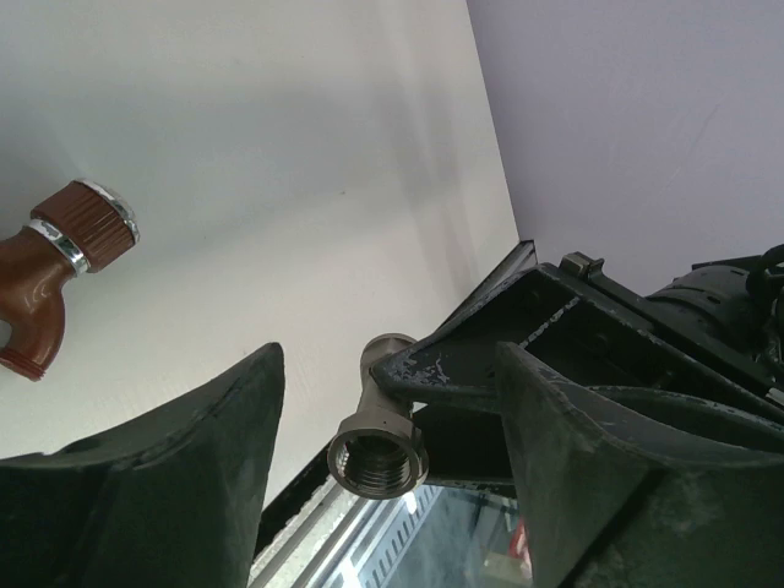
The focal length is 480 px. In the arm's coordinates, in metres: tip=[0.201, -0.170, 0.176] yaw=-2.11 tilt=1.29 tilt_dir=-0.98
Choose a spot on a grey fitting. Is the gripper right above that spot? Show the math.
Grey fitting: at (376, 456)
Spot straight below the gripper: (384, 354)
Error right in the image ≈ -0.005 m
Error up in the image ≈ -0.030 m
Image right, in the arm's axes = (cos(yaw), sin(yaw)) = (cos(-2.11), sin(-2.11)) = (-0.513, -0.858)
Image up, in the arm's axes = (-sin(yaw), cos(yaw)) = (0.858, -0.513)
Move = error right · image right + error up · image up = -0.005 · (-0.513, -0.858) + (-0.030) · (0.858, -0.513) = (-0.023, 0.020) m
Goal = tip + move = (0.201, -0.170) + (-0.023, 0.020) = (0.178, -0.150) m
Length of the move = √((-0.023)² + 0.020²) = 0.030 m
Lined up (within 0.02 m)? 0.030 ≥ 0.02, so no
